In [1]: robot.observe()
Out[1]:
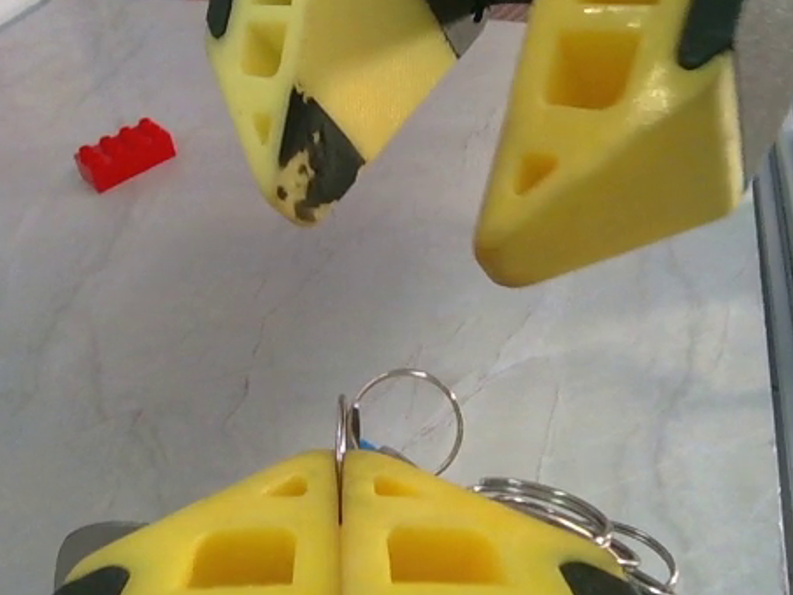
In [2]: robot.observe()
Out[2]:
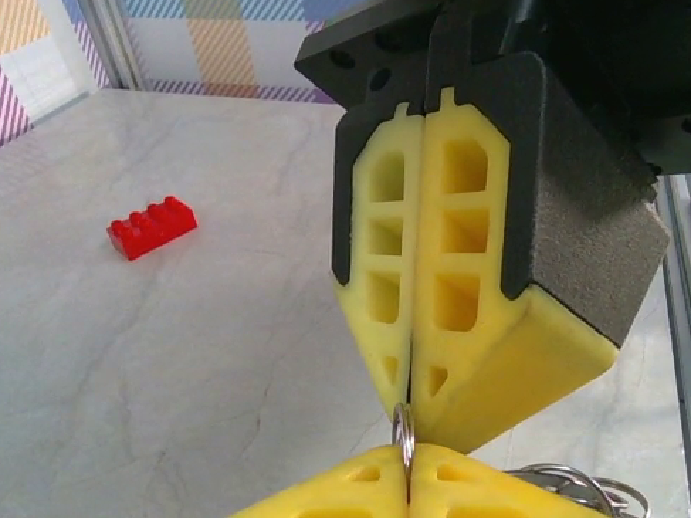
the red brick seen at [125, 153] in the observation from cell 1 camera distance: 0.488 m
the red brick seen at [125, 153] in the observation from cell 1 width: 0.034 m
